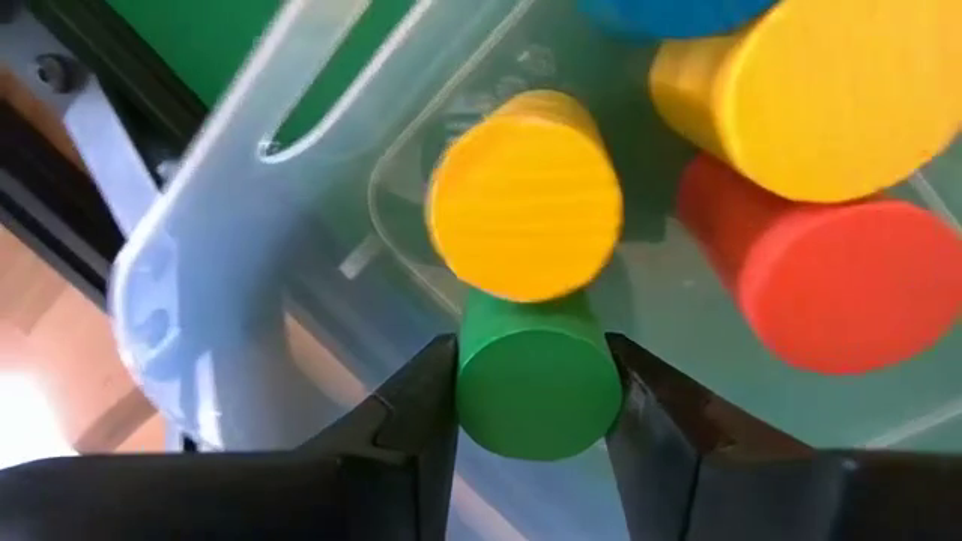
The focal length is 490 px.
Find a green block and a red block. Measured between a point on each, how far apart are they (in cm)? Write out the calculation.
Green block: at (537, 377), depth ≈ 8.6 cm
Red block: at (834, 286), depth ≈ 6.6 cm
Offset across the image ≈ 4.2 cm
Depth offset = 8.6 − 6.6 = 2.0 cm
Straight-line distance = √(offset across the image² + depth offset²) = √(4.2² + 2.0²) = 4.7 cm
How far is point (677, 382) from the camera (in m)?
0.08
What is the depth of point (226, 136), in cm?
7.2
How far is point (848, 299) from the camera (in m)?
0.07
